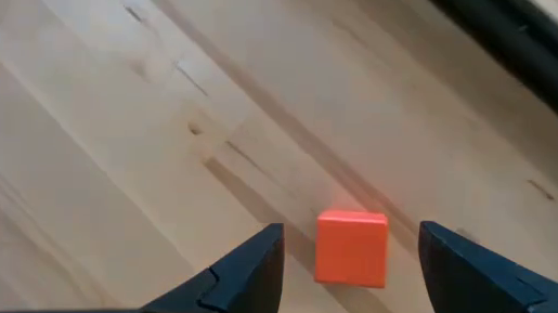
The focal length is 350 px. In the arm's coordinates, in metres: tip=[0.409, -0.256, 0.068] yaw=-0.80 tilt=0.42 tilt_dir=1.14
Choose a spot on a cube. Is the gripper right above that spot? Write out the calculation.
Cube: at (352, 231)
Where the gripper would land: (363, 223)
Offset right in the picture ≈ -0.004 m
Offset up in the picture ≈ -0.003 m
Picture right, in the arm's axes = (cos(yaw), sin(yaw)) = (cos(-0.80), sin(-0.80)) = (0.697, -0.717)
Picture up, in the arm's axes = (-sin(yaw), cos(yaw)) = (0.717, 0.697)
Move = offset right × picture right + offset up × picture up = -0.004 × (0.697, -0.717) + (-0.003) × (0.717, 0.697) = (-0.005, 0.001) m
New position = tip + move = (0.409, -0.256) + (-0.005, 0.001) = (0.404, -0.255) m
Distance to move = √((-0.005)² + 0.001²) = 0.005 m
Lined up (within 0.02 m)? 0.005 < 0.02, so yes
